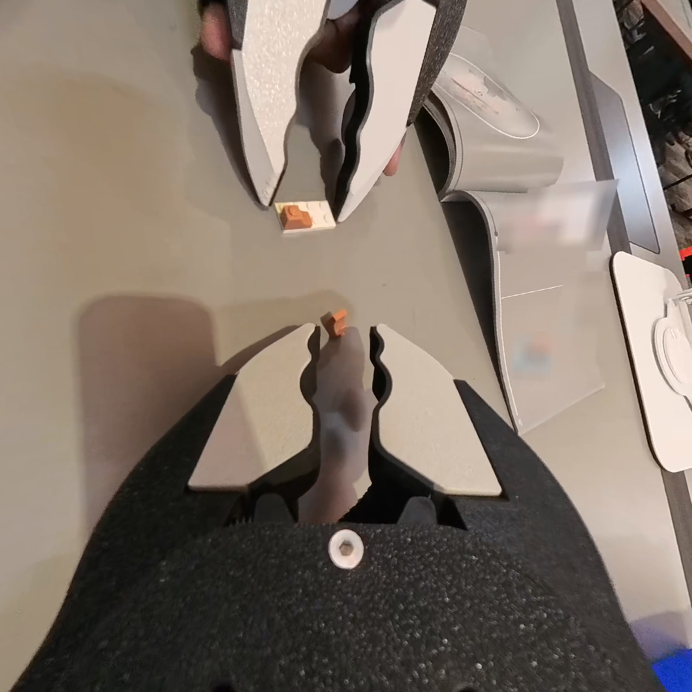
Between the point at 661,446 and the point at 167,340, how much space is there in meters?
0.415

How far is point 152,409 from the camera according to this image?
0.385 ft

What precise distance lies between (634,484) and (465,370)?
205 mm

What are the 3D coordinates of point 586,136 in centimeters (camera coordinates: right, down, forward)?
(28.9, -25.2, 34.9)

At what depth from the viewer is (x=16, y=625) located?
0.299ft

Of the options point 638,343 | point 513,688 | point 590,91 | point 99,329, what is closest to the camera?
point 513,688

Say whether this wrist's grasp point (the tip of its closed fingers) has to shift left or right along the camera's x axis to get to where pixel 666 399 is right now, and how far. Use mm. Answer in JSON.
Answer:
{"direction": "right", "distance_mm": 328}

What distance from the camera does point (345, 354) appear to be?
0.159 meters

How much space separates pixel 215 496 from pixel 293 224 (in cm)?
13.3

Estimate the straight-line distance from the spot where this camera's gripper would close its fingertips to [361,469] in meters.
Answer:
0.072

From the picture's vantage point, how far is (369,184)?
0.158 m

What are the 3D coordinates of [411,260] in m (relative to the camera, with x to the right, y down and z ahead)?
(0.044, -0.057, 0.193)

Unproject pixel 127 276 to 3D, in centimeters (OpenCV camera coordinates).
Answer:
(-9.2, -2.9, 12.3)

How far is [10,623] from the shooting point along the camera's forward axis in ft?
0.298

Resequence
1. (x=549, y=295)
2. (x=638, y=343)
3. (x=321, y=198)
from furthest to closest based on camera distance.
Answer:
(x=638, y=343), (x=549, y=295), (x=321, y=198)

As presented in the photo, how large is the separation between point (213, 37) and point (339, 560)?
7.35 inches

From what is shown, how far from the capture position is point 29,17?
125 millimetres

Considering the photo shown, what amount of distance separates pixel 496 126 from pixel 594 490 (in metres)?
0.288

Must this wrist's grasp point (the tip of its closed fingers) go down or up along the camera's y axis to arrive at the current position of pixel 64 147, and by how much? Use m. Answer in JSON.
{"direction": "up", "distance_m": 0.075}

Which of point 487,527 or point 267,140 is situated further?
point 267,140

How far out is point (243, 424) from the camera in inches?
3.04

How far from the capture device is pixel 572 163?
31.9cm

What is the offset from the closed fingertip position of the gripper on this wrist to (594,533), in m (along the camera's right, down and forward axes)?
(0.186, 0.148, 0.072)

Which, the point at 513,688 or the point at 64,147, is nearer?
the point at 513,688

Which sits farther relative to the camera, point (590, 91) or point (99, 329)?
point (590, 91)

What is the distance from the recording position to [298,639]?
0.040 meters

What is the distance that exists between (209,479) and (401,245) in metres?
0.173
